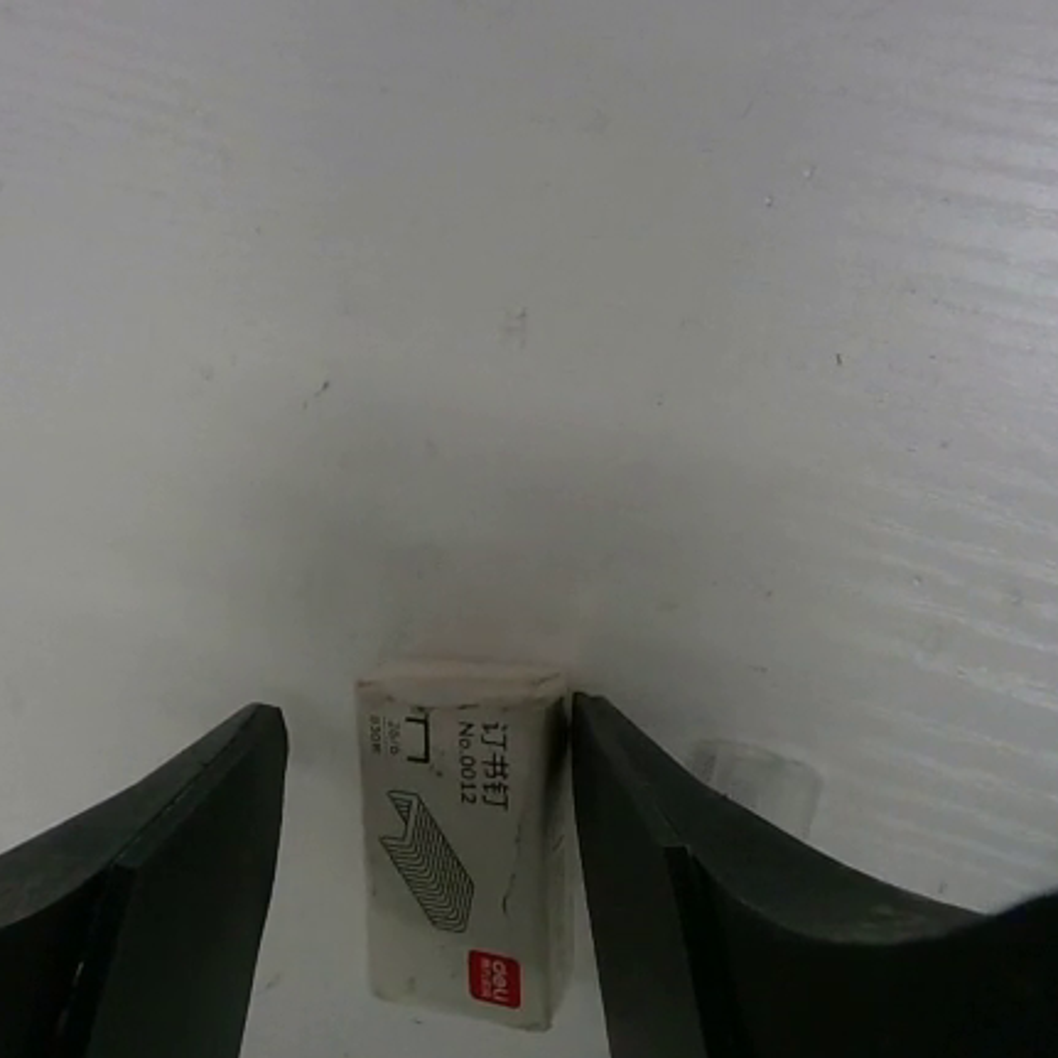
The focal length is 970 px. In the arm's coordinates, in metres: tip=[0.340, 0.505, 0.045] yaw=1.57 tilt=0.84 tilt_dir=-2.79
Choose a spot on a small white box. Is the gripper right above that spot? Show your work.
Small white box: at (460, 737)
Spot straight below the gripper: (427, 721)
Offset right in the image ≈ 0.009 m
Offset up in the image ≈ 0.000 m
Image right, in the arm's axes = (cos(yaw), sin(yaw)) = (cos(1.57), sin(1.57)) = (0.001, 1.000)
Image up, in the arm's axes = (-sin(yaw), cos(yaw)) = (-1.000, 0.001)
Move = offset right × image right + offset up × image up = 0.009 × (0.001, 1.000) + 0.000 × (-1.000, 0.001) = (0.000, 0.009) m
Target = tip + move = (0.340, 0.505) + (0.000, 0.009) = (0.340, 0.514) m
Distance to move = √(0.000² + 0.009²) = 0.009 m
Lined up (within 0.02 m)? 0.009 < 0.02, so yes
